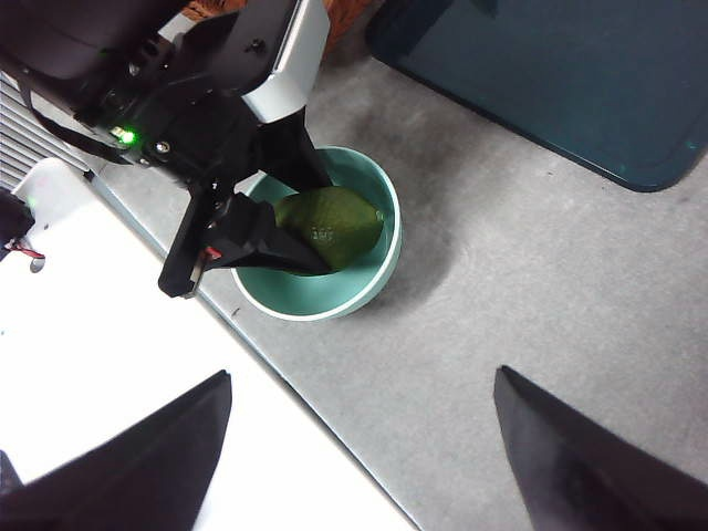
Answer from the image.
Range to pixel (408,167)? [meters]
0.373m

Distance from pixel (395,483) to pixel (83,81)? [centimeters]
26.9cm

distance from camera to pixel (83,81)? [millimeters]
176mm

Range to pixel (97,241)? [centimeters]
45.6cm

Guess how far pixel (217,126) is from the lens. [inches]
8.7in

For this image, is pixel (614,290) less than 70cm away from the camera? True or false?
true

